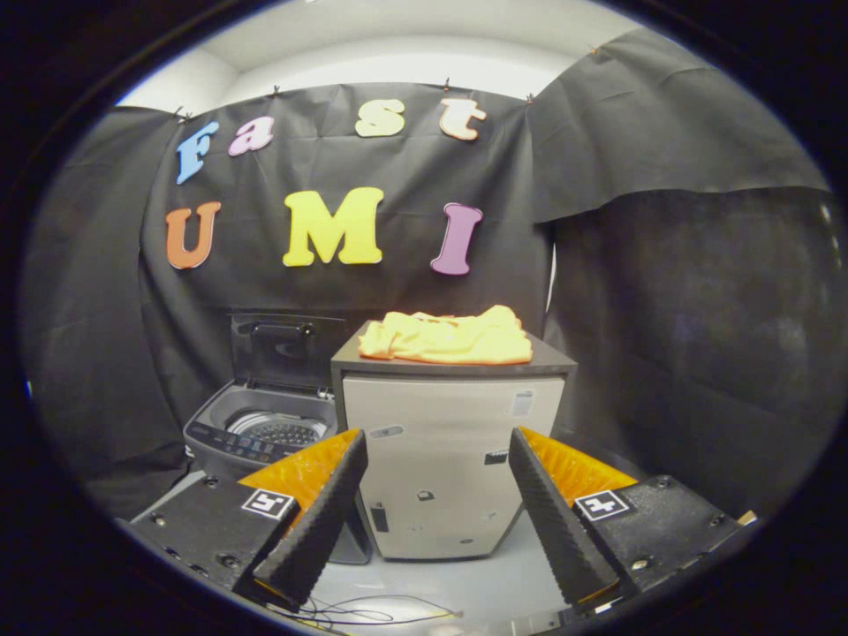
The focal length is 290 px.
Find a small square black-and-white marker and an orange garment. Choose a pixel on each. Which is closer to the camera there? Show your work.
Small square black-and-white marker: pixel (599, 504), depth ≈ 6.2 cm
Orange garment: pixel (481, 338), depth ≈ 45.1 cm
Comparison: 6.2 < 45.1
Closer: small square black-and-white marker
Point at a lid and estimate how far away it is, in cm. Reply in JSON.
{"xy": [284, 345], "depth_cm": 64.6}
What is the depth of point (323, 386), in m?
0.692
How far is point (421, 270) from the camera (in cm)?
97.5
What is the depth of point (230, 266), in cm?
83.8
